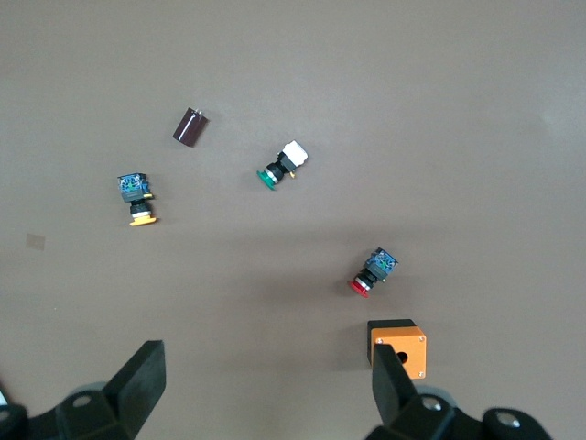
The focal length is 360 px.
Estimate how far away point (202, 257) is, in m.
0.58
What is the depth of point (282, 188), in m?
0.56
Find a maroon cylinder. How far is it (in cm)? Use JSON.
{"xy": [194, 121], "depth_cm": 52.6}
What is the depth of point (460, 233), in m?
0.58
